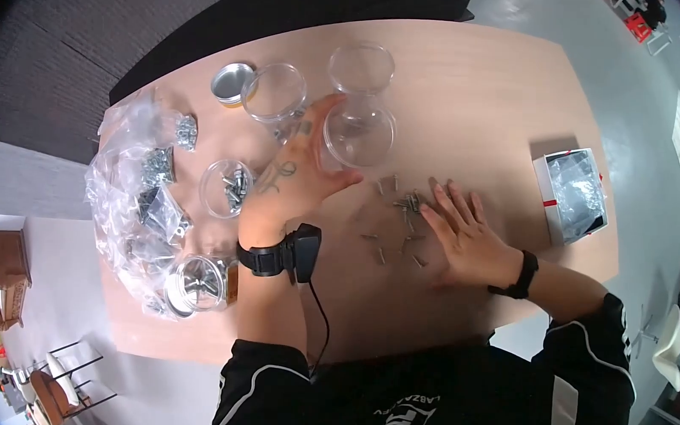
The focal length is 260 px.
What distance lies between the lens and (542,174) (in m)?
0.39

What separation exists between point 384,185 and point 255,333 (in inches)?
11.53

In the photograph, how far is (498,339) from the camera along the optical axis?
529mm

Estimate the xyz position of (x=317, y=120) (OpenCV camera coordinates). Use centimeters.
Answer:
(-2.5, -9.8, 26.7)

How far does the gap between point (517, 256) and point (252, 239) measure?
353mm

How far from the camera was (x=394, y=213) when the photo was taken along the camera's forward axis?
40.7 centimetres

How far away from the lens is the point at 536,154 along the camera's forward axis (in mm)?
411

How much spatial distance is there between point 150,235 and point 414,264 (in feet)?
1.65

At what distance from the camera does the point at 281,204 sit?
10.75 inches

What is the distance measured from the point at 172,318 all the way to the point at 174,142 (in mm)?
347

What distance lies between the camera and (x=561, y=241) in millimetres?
356

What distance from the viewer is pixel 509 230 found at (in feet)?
1.34

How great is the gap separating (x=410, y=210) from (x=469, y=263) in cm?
12.5

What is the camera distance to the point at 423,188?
0.41 metres

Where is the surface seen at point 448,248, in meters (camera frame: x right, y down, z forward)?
(0.164, 0.053, 0.370)

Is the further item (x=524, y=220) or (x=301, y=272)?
(x=524, y=220)

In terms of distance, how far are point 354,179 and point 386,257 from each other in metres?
0.15

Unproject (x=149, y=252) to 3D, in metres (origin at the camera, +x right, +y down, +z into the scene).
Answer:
(-0.368, 0.070, 0.404)

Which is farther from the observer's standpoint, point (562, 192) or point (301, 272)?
point (562, 192)

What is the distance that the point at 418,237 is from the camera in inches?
15.95
